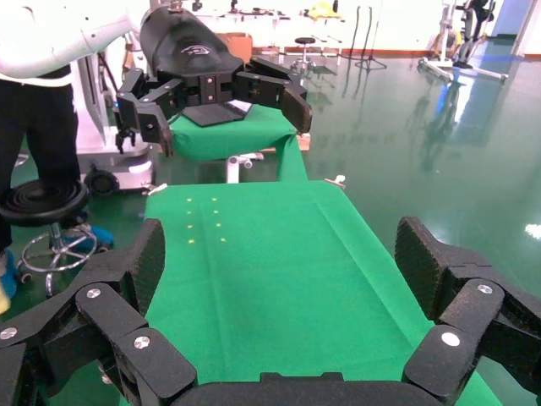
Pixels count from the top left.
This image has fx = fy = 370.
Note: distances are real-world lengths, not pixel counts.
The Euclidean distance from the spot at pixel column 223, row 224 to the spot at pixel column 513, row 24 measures 580cm.
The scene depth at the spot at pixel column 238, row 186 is 107cm.
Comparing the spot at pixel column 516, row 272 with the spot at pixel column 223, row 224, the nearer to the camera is the spot at pixel column 223, row 224.
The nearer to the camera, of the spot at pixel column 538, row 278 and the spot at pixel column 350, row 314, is the spot at pixel column 350, row 314.
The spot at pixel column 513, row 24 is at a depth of 499cm.
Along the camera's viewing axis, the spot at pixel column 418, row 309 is 70cm out.
